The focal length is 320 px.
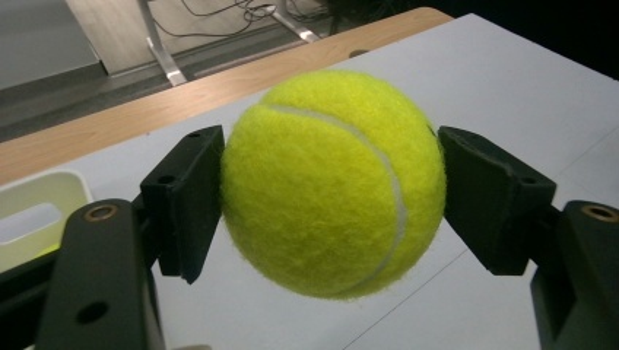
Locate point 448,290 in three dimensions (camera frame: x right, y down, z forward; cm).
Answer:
(11.2, 9.3, 25.0)

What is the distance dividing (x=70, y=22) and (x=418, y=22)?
1.460 meters

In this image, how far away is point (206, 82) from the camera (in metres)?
0.457

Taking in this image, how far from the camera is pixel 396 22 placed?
595mm

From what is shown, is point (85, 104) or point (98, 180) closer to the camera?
point (98, 180)

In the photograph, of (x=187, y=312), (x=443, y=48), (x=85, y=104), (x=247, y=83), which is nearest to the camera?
(x=187, y=312)

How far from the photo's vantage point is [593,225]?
0.212ft

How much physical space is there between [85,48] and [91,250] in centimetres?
175.8

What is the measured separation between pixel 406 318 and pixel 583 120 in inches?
14.52

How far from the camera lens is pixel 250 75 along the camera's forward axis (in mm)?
473

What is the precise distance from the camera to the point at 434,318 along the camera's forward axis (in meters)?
0.235

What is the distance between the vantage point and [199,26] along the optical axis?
1.848 meters

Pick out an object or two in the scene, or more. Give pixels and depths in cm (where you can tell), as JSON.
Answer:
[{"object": "pale tray", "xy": [35, 212]}, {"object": "tennis ball", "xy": [332, 181], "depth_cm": 7.9}]

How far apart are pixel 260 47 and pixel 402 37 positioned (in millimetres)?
1334

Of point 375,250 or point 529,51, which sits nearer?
point 375,250

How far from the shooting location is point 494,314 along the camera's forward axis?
0.789 ft

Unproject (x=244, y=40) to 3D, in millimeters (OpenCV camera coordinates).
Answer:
(-356, -757, 1774)

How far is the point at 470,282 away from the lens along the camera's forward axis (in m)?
0.256
